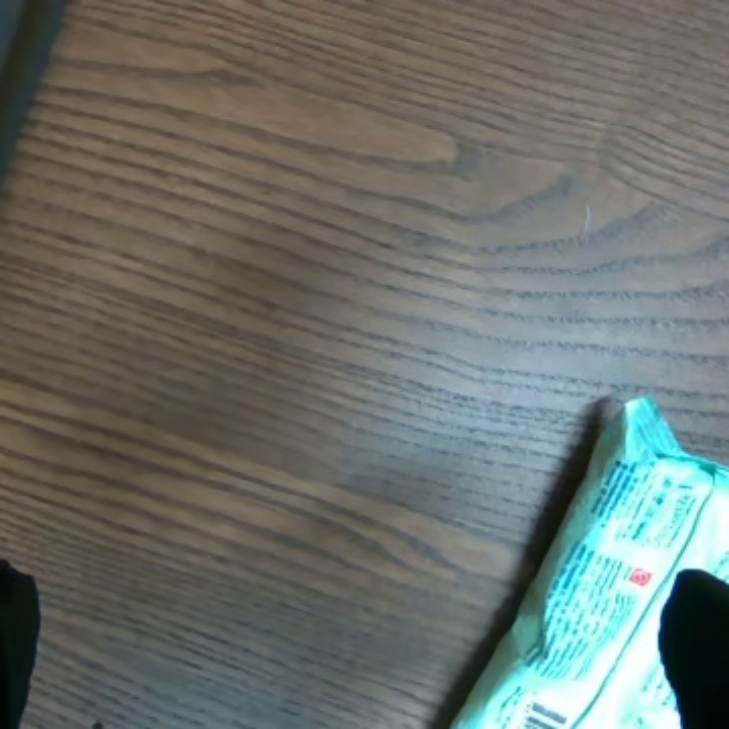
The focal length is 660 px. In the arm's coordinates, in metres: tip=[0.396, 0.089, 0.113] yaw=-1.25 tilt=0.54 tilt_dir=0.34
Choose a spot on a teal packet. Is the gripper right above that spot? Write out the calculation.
Teal packet: pixel (671, 515)
Going straight down, the gripper lands at: (344, 500)
Offset right in the picture ≈ 0.090 m
Offset up in the picture ≈ -0.001 m
Picture right, in the arm's axes = (cos(yaw), sin(yaw)) = (cos(-1.25), sin(-1.25)) = (0.315, -0.949)
Picture up, in the arm's axes = (-sin(yaw), cos(yaw)) = (0.949, 0.315)
Move = offset right × picture right + offset up × picture up = 0.090 × (0.315, -0.949) + (-0.001) × (0.949, 0.315) = (0.027, -0.086) m
Goal = tip + move = (0.396, 0.089) + (0.027, -0.086) = (0.423, 0.003) m
Distance to move = √(0.027² + (-0.086)²) = 0.090 m
Lined up (within 0.02 m)? 0.090 ≥ 0.02, so no
